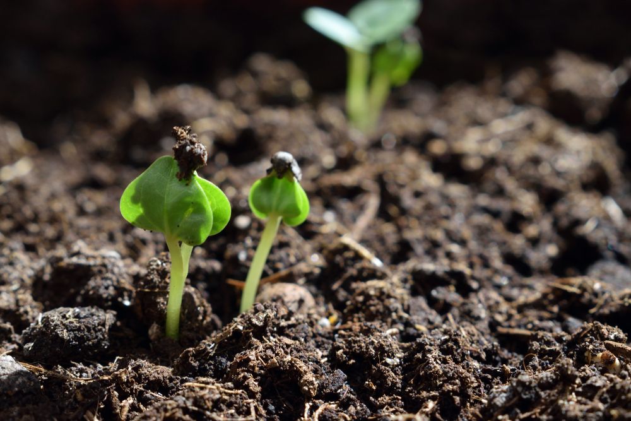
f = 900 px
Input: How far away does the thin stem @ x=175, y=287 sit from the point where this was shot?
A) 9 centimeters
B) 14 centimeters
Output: B
